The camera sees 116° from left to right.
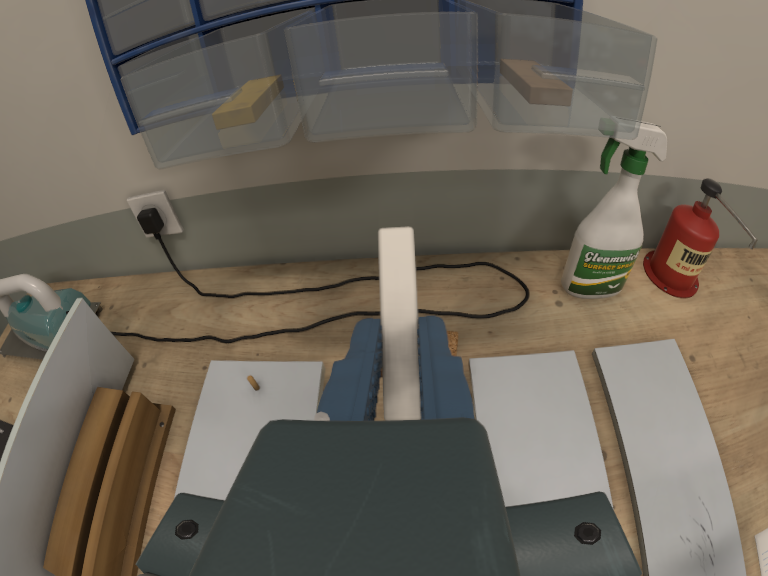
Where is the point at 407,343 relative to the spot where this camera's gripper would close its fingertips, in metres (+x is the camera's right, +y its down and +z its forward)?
(0.003, 0.003, -0.009)

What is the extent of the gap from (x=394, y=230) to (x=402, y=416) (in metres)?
0.081

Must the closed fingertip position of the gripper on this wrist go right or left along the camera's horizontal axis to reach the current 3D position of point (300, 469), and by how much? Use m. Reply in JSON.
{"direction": "left", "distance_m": 0.017}

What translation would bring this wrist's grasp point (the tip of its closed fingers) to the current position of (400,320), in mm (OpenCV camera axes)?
(0, -7, -7)

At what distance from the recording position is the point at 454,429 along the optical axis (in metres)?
0.045

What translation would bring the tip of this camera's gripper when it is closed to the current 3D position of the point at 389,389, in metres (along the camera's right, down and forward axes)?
(-0.005, 0.022, -0.012)

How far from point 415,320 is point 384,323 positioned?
13mm

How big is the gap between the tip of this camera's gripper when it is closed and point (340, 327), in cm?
35.9

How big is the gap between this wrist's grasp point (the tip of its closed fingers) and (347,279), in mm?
421

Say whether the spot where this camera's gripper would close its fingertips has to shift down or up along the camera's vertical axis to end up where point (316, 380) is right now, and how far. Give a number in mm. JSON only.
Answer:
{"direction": "down", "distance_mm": 91}

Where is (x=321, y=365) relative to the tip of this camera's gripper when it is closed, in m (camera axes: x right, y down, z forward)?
(-0.084, 0.075, 0.289)

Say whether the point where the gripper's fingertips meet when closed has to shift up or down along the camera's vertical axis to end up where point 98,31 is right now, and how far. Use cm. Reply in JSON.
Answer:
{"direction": "up", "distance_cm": 24.1}

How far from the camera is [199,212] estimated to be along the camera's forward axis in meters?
0.550

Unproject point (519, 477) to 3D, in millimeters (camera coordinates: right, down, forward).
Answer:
(140, 196, 342)

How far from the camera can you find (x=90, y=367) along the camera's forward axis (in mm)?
392

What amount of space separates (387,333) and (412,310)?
0.014m

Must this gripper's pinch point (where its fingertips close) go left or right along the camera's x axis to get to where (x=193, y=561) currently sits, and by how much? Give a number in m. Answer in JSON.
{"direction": "left", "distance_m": 0.038}

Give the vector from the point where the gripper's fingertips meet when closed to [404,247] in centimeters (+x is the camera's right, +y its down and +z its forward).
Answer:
(0.2, -3.8, -0.2)

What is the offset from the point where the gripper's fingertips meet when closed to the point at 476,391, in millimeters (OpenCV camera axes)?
(99, 99, 251)

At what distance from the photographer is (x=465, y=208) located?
1.776 ft
